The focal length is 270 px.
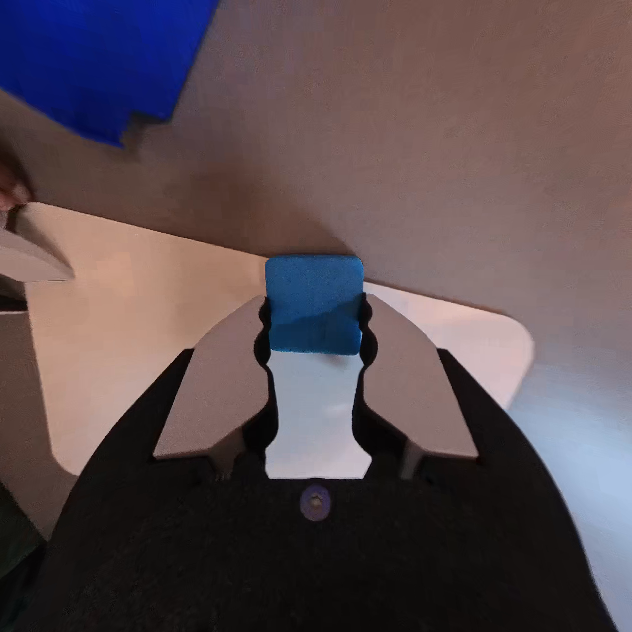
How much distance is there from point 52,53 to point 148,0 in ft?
0.14

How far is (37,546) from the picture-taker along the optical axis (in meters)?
0.28

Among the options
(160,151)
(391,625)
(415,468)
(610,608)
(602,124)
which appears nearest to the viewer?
(391,625)

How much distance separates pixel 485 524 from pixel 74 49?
0.17m

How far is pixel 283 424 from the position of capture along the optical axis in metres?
0.19

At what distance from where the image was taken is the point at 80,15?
0.270ft

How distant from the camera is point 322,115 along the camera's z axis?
0.422 ft

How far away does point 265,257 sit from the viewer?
0.15 metres

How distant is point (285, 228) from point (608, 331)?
17.4 cm

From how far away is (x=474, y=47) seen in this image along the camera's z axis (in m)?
0.11

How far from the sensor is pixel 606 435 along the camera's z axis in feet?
0.49

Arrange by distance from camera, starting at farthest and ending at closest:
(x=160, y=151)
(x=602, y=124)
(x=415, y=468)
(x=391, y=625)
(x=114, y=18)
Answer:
(x=160, y=151)
(x=602, y=124)
(x=114, y=18)
(x=415, y=468)
(x=391, y=625)

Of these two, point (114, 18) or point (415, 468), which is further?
point (114, 18)

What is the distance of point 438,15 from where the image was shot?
11.0 cm

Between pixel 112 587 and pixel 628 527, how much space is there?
270mm

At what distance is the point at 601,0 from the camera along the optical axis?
3.98 inches

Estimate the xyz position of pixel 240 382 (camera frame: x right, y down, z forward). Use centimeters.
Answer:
(-2.2, 2.0, 7.9)

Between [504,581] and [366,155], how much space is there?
0.491 feet

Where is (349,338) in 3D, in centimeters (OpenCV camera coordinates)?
(1.7, 1.2, 13.8)

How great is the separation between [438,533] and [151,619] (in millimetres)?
45

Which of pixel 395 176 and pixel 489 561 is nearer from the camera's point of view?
pixel 489 561

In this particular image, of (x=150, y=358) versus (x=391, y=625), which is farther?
(x=150, y=358)

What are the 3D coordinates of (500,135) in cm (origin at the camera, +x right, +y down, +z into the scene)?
(8.2, -8.1, 11.9)
